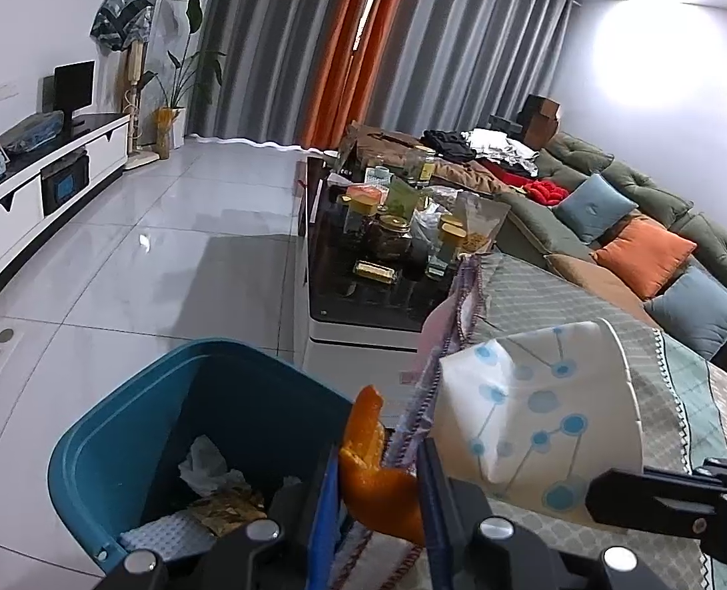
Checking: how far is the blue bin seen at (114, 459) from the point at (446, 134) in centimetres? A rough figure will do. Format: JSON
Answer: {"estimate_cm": 293}
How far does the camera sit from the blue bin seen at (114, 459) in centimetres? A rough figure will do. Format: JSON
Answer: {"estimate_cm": 24}
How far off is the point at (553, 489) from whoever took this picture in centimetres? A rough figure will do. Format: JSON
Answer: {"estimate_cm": 12}
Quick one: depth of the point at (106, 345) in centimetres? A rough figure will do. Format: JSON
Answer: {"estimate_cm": 111}
